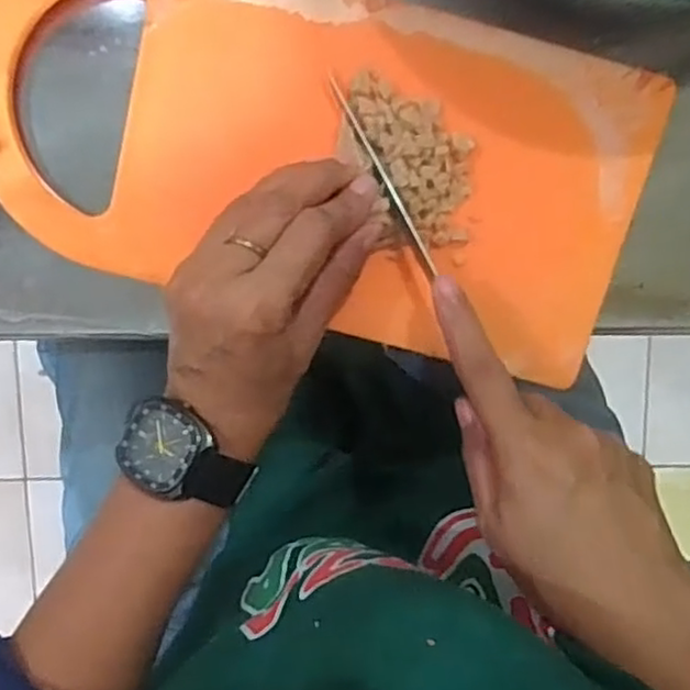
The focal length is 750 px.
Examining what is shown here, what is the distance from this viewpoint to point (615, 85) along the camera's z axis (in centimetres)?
34.9

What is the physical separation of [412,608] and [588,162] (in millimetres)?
215

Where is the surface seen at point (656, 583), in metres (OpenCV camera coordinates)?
(0.121, 0.094, 0.286)

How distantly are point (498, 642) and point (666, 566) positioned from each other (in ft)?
0.303

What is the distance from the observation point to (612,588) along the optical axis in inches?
11.18

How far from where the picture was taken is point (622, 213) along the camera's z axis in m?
0.355

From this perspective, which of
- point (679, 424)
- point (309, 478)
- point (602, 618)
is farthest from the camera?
point (679, 424)

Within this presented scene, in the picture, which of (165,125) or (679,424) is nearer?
(165,125)

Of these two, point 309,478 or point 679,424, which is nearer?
point 309,478

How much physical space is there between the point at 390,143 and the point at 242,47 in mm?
75

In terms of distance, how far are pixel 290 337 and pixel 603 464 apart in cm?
14.1

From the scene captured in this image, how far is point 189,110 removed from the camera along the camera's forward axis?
0.339m

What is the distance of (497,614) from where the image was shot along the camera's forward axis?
250mm

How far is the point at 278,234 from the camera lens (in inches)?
12.04

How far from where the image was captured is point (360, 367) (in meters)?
0.580

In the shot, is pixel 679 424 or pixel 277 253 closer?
pixel 277 253

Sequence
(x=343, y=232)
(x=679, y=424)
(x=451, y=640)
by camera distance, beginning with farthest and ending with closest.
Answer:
1. (x=679, y=424)
2. (x=343, y=232)
3. (x=451, y=640)

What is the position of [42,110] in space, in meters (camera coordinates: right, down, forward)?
(-0.138, -0.105, 0.351)

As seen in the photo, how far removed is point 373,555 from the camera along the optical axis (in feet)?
1.022

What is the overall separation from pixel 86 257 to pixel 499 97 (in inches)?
7.86

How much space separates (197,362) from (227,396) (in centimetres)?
1.9

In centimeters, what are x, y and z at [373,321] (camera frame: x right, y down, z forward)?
(1.3, -1.0, 36.1)

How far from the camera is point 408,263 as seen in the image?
1.168ft
